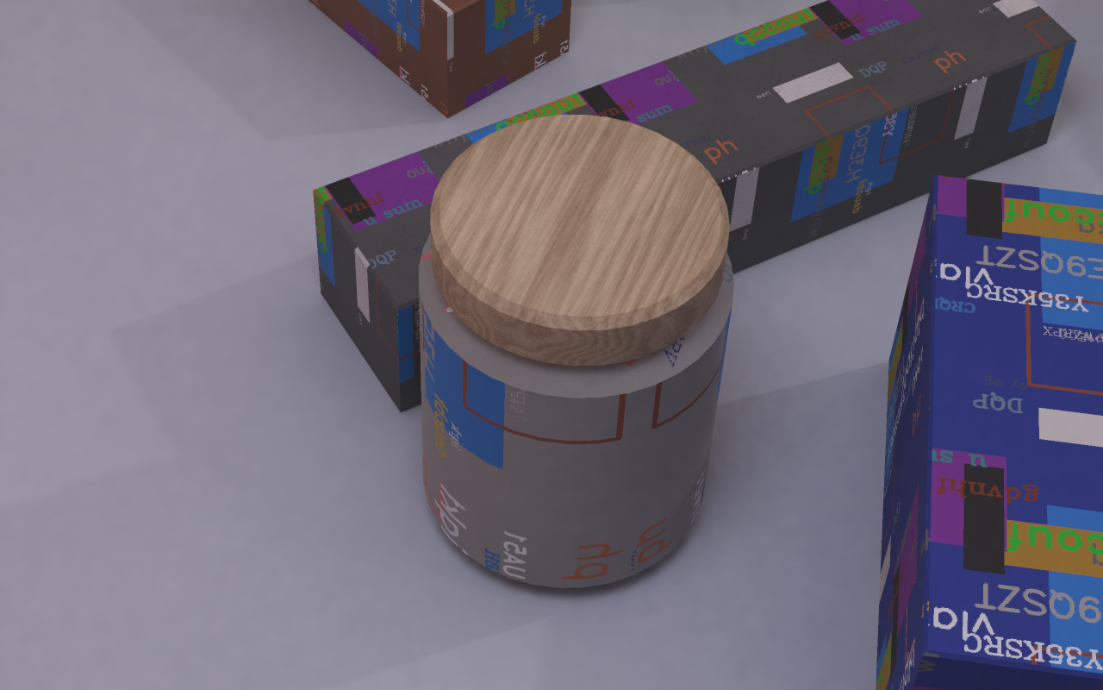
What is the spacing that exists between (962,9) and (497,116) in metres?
0.133

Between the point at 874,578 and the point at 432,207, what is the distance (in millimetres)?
143

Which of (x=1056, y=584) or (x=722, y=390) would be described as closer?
(x=1056, y=584)

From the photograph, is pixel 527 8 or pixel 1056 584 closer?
pixel 1056 584

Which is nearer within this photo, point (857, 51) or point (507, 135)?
point (507, 135)

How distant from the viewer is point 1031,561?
16.15 inches

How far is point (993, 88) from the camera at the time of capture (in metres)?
0.553

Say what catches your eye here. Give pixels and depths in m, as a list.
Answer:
- jar (571, 348): 0.417 m

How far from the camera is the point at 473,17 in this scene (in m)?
0.566

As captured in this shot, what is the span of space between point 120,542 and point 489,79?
0.179m

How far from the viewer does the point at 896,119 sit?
21.25 inches

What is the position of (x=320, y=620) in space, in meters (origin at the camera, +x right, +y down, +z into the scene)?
(-0.053, 0.064, 0.476)

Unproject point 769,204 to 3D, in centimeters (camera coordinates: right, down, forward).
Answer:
(5.7, -3.6, 53.7)

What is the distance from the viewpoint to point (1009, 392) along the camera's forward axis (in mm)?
439

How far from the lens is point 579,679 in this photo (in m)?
0.468

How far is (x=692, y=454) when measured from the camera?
46.1 cm

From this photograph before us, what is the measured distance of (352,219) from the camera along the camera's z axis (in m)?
0.505

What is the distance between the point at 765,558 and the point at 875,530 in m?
0.028
